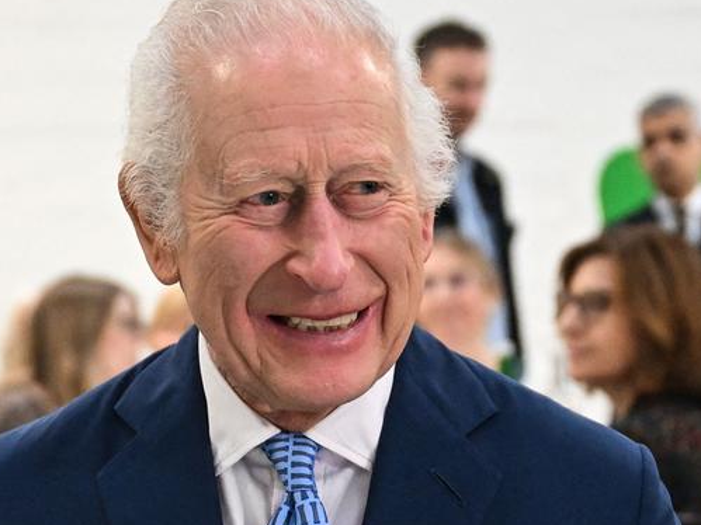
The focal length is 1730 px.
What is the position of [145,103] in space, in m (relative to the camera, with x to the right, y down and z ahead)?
(-0.16, -0.13, 1.37)

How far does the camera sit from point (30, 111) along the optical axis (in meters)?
7.40

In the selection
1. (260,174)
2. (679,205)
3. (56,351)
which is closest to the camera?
(260,174)

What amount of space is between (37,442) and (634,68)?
6.01m

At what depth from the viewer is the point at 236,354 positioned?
4.34 ft

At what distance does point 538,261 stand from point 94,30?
2.13 meters

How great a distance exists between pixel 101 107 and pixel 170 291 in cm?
248

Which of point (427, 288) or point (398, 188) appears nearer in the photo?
point (398, 188)

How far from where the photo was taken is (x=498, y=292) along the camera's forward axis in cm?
455

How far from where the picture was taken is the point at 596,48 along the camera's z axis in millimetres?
7198

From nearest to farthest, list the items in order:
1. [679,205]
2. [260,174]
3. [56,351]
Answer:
[260,174] → [56,351] → [679,205]

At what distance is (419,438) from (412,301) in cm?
13

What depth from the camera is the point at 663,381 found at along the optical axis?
3.22 m

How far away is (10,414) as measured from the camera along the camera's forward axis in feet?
11.8

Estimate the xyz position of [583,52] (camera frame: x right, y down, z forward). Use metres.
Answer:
(0.96, -0.87, 7.20)

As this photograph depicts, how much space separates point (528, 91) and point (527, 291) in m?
0.83

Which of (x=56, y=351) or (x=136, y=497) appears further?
(x=56, y=351)

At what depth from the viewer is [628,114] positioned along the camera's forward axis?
7.15 meters

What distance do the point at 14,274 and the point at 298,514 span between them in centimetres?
612

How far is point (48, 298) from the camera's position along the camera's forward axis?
4440 millimetres

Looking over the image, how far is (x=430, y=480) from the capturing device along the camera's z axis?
53.7 inches

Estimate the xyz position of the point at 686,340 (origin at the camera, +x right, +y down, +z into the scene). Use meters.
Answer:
(0.63, 0.15, 3.29)

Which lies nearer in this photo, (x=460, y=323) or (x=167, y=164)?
(x=167, y=164)
